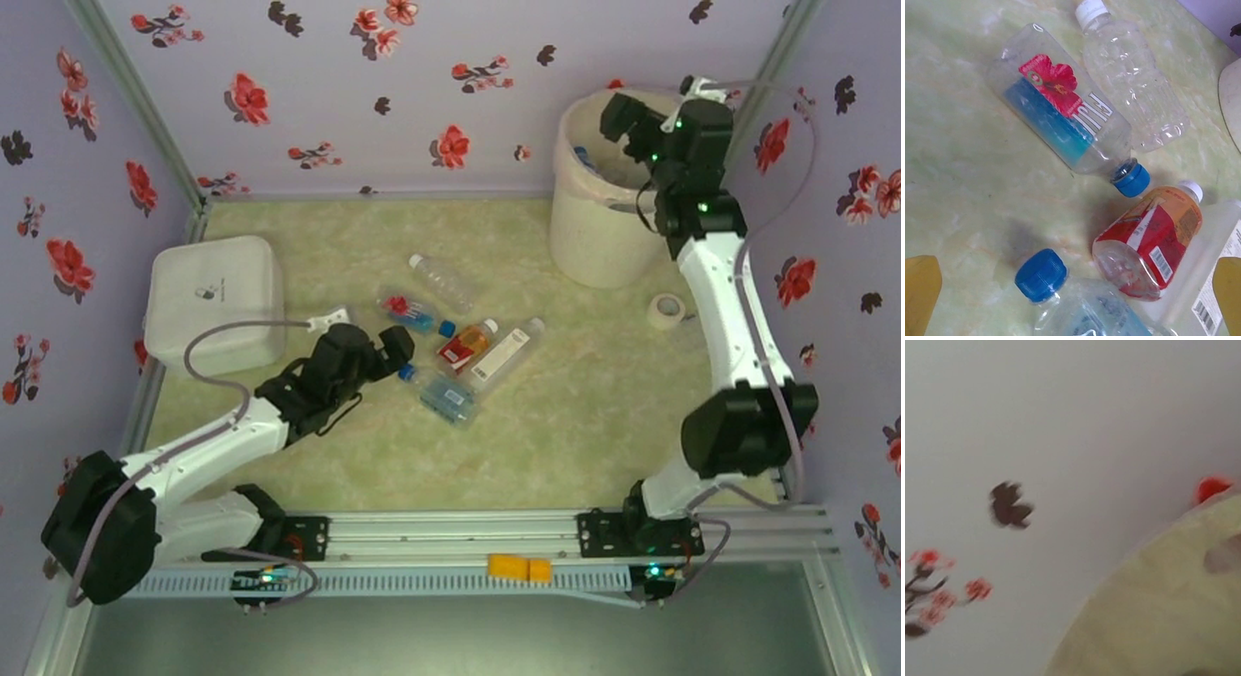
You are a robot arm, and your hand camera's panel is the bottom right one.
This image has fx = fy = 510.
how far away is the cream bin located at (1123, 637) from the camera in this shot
The camera is 315 millimeters from the cream bin located at (1123, 637).
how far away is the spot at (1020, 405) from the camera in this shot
The camera is 349 millimeters from the spot at (1020, 405).
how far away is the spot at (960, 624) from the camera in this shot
The camera is 455 millimeters from the spot at (960, 624).
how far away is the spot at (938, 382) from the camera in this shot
The camera is 342 millimeters from the spot at (938, 382).
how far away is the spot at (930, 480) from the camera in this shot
The camera is 381 millimeters from the spot at (930, 480).
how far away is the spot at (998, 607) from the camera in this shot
The camera is 444 millimeters from the spot at (998, 607).
